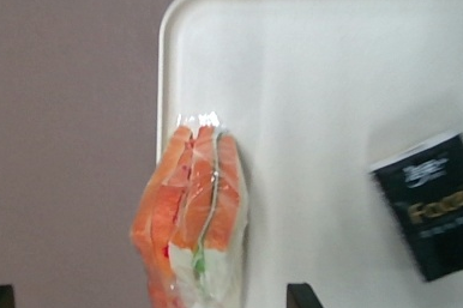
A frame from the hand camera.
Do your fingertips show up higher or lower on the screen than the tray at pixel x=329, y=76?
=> lower
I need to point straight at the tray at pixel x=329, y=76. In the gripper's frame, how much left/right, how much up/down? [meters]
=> right by 0.100, up by 0.069
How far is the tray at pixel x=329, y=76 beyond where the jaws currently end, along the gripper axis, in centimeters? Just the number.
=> 14.5
